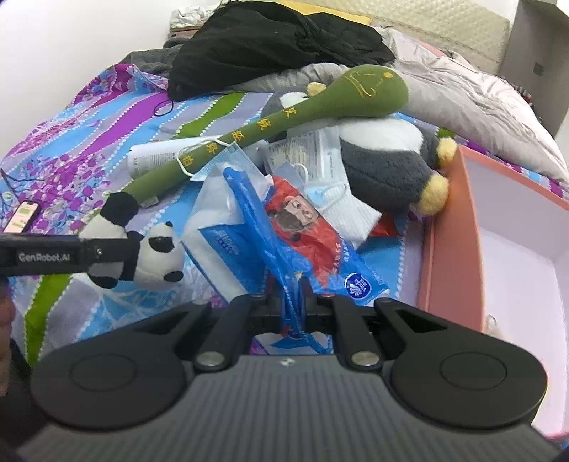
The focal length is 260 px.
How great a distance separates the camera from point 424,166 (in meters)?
0.288

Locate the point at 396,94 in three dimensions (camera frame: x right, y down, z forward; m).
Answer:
(0.148, -0.171, 0.314)

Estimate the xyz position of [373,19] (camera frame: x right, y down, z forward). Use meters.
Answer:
(0.552, -1.308, 1.296)

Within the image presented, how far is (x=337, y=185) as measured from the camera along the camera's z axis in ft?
0.998

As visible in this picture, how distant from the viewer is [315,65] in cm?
51.5

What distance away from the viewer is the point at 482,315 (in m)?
0.131

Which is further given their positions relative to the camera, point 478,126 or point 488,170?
point 478,126

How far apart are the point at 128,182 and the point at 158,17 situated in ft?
5.354

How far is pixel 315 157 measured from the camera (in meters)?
0.327

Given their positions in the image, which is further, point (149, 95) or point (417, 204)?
point (149, 95)

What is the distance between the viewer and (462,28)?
1.105m

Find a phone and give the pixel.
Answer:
(21, 213)

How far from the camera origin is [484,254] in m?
0.313

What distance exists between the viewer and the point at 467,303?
15.7 centimetres

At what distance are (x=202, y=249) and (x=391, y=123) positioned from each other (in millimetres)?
299

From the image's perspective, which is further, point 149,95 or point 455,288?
point 149,95

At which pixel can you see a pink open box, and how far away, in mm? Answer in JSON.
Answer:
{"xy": [498, 231], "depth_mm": 336}

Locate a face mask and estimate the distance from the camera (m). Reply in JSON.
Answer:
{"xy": [352, 210], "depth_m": 0.298}

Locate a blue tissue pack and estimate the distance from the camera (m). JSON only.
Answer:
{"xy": [249, 231], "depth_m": 0.146}

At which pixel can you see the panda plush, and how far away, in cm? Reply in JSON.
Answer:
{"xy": [153, 256], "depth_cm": 20.4}

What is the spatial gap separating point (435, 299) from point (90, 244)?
29.9cm

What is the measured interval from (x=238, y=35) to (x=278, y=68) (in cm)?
12.6
